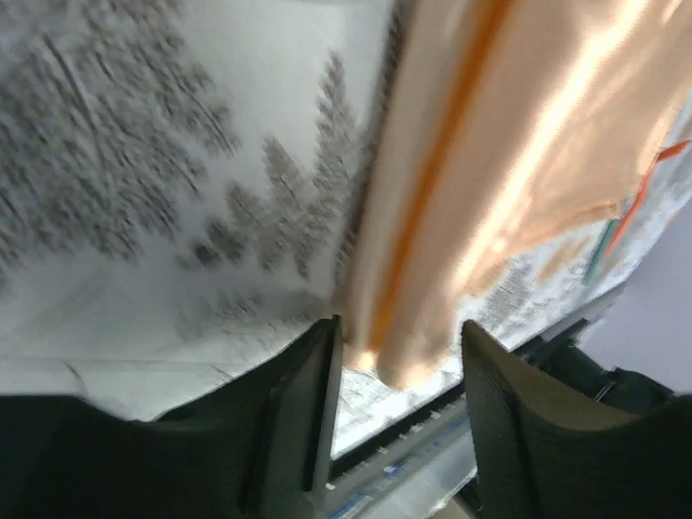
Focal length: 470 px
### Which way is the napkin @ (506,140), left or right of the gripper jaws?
Right.

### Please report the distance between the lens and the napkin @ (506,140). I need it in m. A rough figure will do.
0.11 m.

